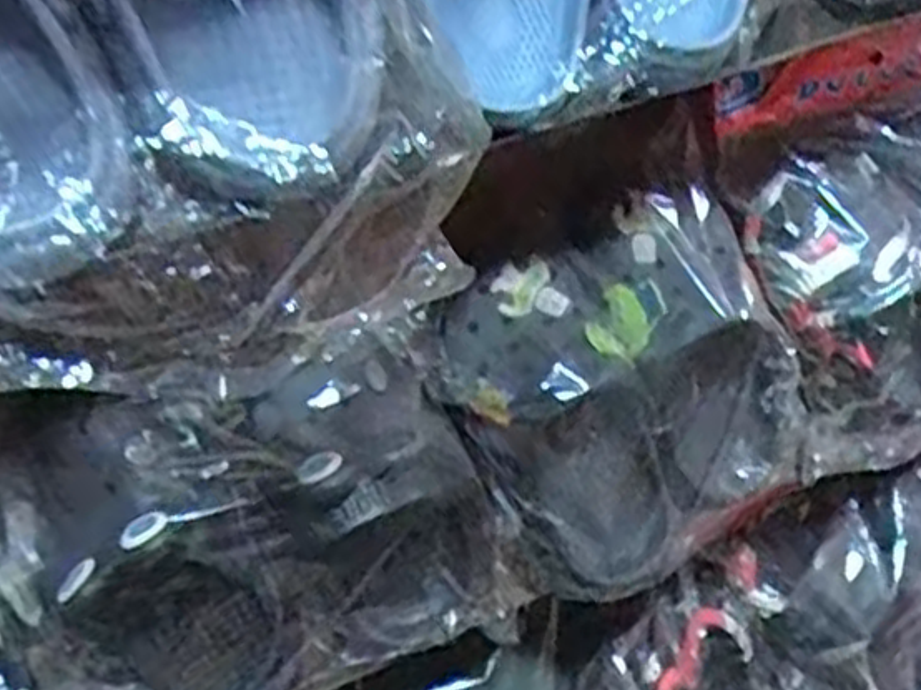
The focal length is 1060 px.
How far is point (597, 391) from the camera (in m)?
0.48
